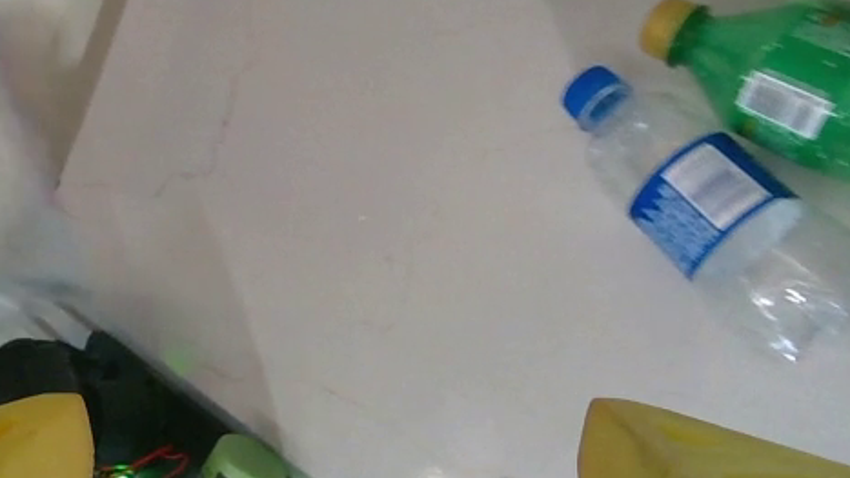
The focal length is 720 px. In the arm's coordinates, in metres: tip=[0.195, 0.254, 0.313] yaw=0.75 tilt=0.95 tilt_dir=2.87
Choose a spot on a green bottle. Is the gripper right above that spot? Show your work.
Green bottle: at (794, 95)
Where the gripper would land: (723, 409)
Offset right in the image ≈ 0.052 m
Offset up in the image ≈ 0.119 m
Image right, in the arm's axes = (cos(yaw), sin(yaw)) = (cos(0.75), sin(0.75)) = (0.732, 0.682)
Image up, in the arm's axes = (-sin(yaw), cos(yaw)) = (-0.682, 0.732)
Move = offset right × image right + offset up × image up = 0.052 × (0.732, 0.682) + 0.119 × (-0.682, 0.732) = (-0.043, 0.123) m
New position = tip + move = (0.195, 0.254) + (-0.043, 0.123) = (0.152, 0.377) m
Length of the move = √((-0.043)² + 0.123²) = 0.130 m
Lined up (within 0.02 m)? 0.130 ≥ 0.02, so no
